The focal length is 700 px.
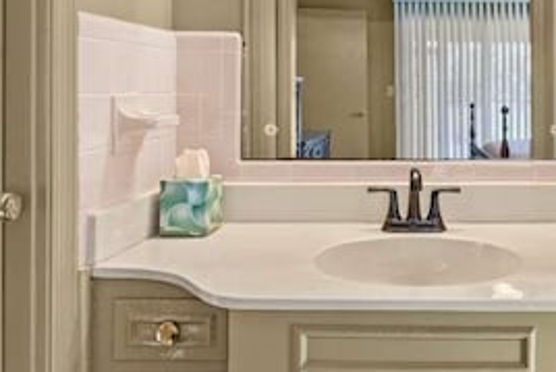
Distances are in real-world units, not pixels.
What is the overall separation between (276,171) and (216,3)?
0.50 metres

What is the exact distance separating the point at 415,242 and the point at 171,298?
0.58m

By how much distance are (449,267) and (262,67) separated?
757 millimetres

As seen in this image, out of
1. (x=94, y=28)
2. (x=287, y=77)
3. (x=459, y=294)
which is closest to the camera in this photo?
(x=459, y=294)

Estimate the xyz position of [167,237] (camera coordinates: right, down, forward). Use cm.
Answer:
(-25, 12, 182)

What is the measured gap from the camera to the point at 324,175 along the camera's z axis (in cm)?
199

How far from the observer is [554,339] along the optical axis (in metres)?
1.29

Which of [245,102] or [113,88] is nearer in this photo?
[113,88]

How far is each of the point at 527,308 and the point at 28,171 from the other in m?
0.99

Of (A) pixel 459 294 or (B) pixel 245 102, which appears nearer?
(A) pixel 459 294

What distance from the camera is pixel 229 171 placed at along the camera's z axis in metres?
2.02

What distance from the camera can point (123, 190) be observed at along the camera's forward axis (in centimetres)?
174

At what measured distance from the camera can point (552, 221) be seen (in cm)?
181

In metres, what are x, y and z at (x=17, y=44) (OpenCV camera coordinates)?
(-0.49, -0.28, 1.46)

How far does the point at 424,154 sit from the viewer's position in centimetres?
193

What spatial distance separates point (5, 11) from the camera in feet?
4.77

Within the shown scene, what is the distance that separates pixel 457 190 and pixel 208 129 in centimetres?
71

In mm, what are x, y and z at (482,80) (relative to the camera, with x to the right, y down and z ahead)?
(559, -289, 1856)

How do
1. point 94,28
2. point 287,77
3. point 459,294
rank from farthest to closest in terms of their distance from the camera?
point 287,77, point 94,28, point 459,294

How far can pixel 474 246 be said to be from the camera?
65.8 inches

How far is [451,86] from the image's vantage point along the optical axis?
187 centimetres

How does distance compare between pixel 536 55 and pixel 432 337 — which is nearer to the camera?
pixel 432 337

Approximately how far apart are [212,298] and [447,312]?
43cm
